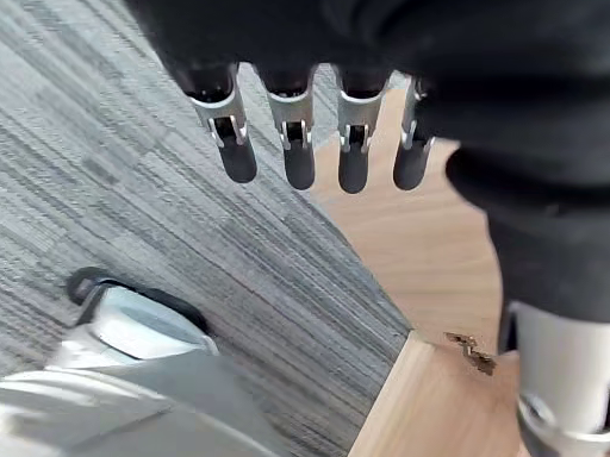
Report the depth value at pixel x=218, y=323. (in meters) 0.591 m
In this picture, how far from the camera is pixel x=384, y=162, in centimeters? 43.4 cm
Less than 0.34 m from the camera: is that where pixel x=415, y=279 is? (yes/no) no
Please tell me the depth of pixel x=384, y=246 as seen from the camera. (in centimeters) 56.2 cm
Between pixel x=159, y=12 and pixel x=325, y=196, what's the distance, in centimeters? 53.8 cm
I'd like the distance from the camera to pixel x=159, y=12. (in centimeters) 5.8 cm
